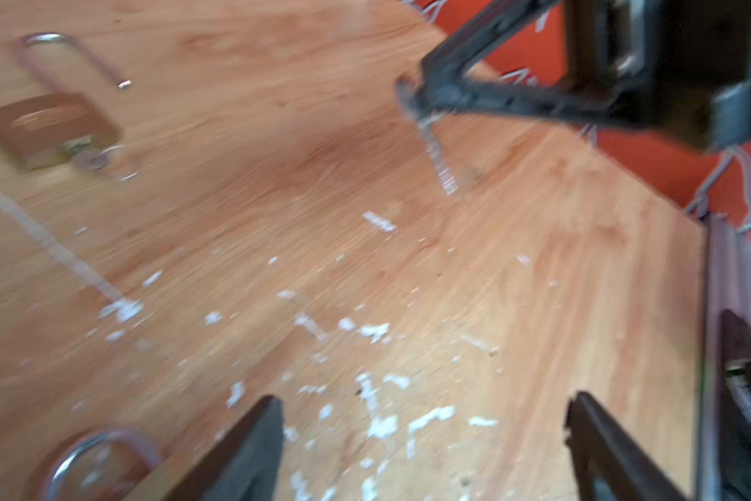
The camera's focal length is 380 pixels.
Q: How far must I translate sideways so my jaws align with the padlock?
[a] 9.5 inches right [b] 9.5 inches left
A: b
Q: I'd like to know the vertical offset, gripper frame, from my fingers' line to the padlock. Measure in inches.
A: 0.4 inches up
Q: gripper pushed 4.7 inches where it points... still short of the padlock?
[a] No [b] Yes
A: b
